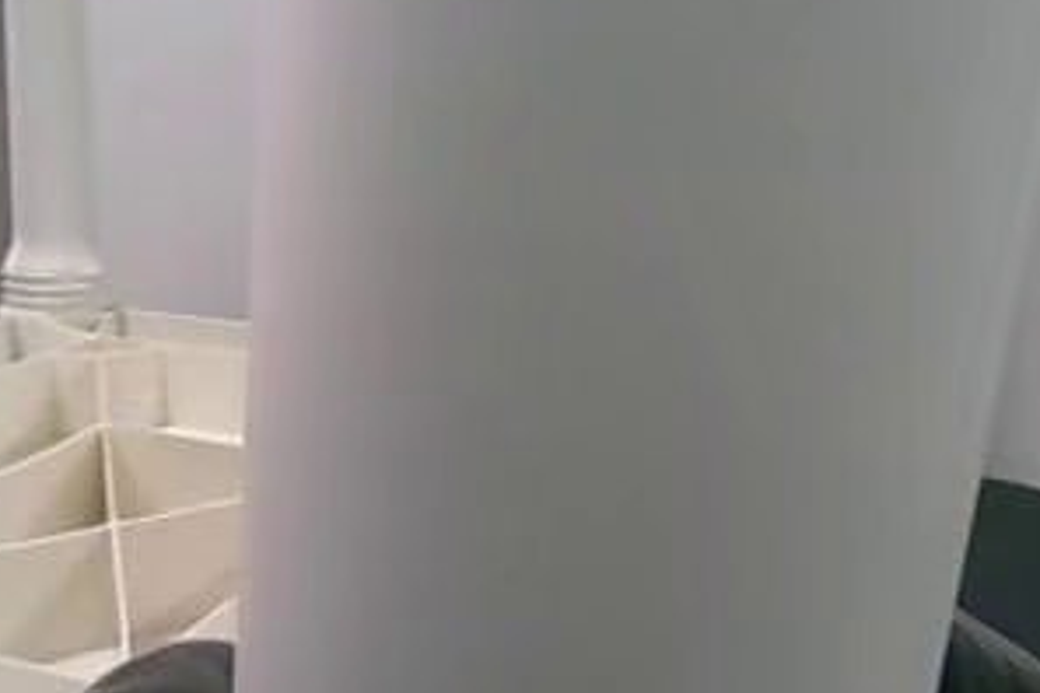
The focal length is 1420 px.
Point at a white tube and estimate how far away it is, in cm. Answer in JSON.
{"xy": [660, 54], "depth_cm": 5.4}
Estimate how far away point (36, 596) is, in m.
0.347
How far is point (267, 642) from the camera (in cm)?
6.5
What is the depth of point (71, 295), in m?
0.616
